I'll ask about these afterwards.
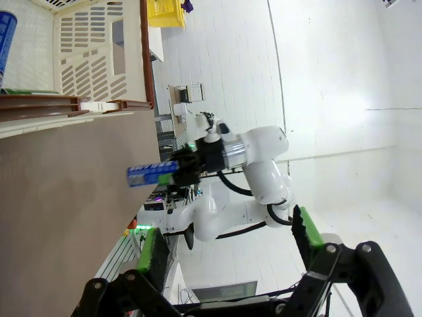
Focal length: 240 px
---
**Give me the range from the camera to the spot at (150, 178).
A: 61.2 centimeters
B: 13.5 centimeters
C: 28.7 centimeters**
A

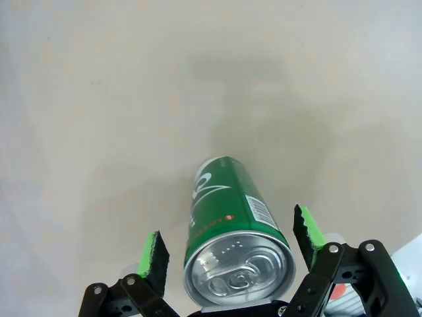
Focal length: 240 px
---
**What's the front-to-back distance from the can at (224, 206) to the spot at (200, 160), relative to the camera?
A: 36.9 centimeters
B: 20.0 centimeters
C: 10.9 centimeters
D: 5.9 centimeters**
C

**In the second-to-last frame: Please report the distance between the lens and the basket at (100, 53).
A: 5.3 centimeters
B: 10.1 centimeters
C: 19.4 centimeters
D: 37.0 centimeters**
D

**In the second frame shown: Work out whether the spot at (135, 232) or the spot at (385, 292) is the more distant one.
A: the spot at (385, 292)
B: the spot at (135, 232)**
B

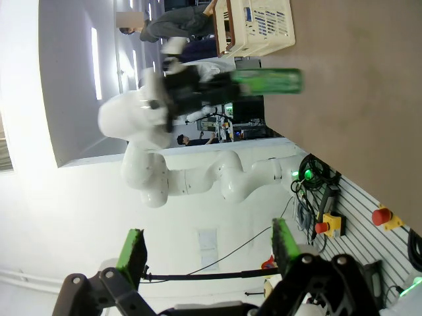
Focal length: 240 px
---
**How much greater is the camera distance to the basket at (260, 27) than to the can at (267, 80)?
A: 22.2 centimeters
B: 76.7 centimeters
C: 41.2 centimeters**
A

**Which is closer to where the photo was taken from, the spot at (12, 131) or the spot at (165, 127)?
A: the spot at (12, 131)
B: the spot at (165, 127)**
B

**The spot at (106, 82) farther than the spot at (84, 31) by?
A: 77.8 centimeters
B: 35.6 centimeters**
A

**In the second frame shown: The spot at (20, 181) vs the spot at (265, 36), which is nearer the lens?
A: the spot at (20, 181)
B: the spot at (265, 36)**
B

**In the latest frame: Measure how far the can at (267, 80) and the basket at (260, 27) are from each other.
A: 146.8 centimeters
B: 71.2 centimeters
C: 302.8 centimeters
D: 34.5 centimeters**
D

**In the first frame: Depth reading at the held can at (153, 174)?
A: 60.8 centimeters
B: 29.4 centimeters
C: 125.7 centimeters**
A

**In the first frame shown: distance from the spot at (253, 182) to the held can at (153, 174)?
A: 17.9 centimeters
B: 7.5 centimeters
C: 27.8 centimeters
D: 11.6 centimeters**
C

